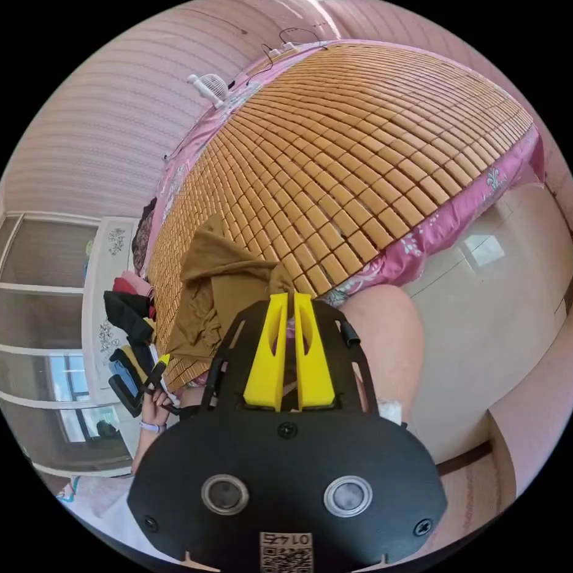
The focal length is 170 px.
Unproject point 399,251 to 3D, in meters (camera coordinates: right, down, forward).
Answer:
(0.141, -0.045, 0.187)

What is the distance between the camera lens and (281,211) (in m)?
0.27

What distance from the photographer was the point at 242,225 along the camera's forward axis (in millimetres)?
329

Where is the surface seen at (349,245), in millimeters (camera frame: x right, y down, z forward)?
(79, -52, 206)

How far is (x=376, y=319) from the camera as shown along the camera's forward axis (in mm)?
171

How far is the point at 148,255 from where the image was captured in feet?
3.07

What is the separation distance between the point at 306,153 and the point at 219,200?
0.26 m

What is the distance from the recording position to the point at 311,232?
236 millimetres

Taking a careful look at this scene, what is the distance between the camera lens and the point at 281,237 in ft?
0.87

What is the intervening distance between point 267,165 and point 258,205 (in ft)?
0.32

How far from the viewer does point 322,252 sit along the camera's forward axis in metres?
0.23

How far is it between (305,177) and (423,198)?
17.9 cm

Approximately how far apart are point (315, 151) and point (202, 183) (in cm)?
44.1

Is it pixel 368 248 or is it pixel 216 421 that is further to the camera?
pixel 368 248

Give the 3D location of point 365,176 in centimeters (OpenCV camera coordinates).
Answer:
(10.7, -15.1, 19.4)

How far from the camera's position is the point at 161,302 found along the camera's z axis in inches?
24.81

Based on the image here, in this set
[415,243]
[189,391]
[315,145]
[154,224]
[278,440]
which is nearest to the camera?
[278,440]

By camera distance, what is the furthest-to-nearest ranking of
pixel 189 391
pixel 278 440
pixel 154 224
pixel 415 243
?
1. pixel 154 224
2. pixel 189 391
3. pixel 415 243
4. pixel 278 440

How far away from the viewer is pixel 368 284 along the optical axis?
217 mm

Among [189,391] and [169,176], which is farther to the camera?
[169,176]

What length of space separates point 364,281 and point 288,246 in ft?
0.40

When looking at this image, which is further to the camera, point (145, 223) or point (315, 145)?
point (145, 223)
